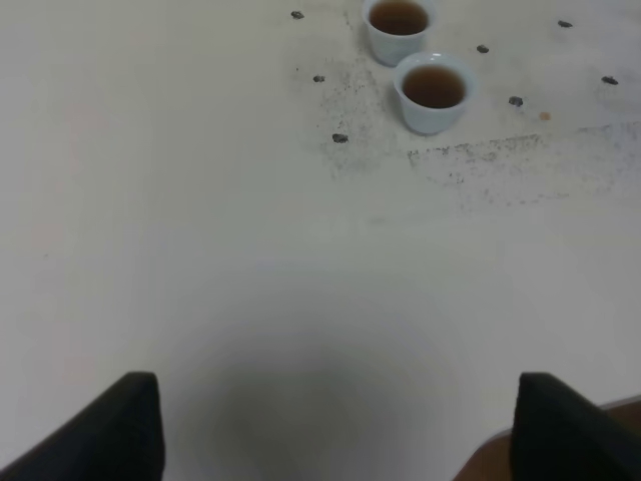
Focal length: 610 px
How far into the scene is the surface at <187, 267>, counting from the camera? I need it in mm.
I'd estimate 359 mm.

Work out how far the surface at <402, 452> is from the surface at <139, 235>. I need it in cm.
Somewhere around 19.8 cm.

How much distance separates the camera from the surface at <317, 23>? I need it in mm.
That's 494 mm.

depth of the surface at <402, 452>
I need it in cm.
30.0 cm or so.

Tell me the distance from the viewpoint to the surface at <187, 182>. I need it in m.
0.397 m.

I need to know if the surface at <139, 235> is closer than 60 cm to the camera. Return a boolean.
true

